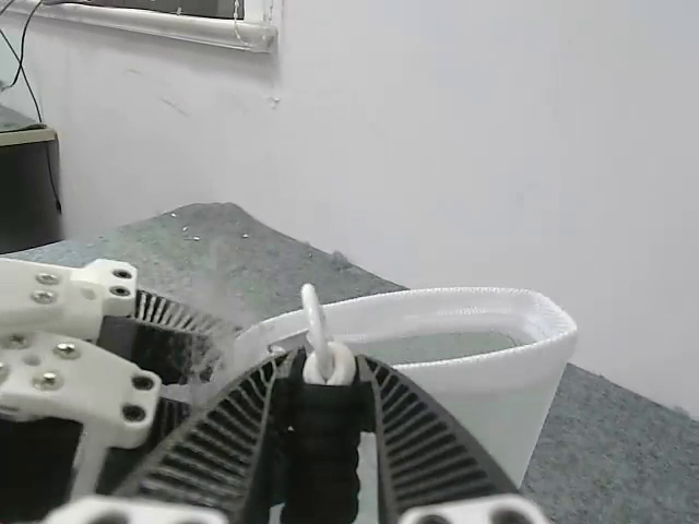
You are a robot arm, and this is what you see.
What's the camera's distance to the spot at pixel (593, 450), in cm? 42.4 cm
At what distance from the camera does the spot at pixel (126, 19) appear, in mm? 720 mm
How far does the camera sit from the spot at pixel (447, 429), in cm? 9.2 cm
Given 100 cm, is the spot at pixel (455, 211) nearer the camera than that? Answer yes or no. Yes
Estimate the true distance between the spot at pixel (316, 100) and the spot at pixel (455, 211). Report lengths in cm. 22.2 cm
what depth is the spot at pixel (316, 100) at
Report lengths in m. 0.609 m
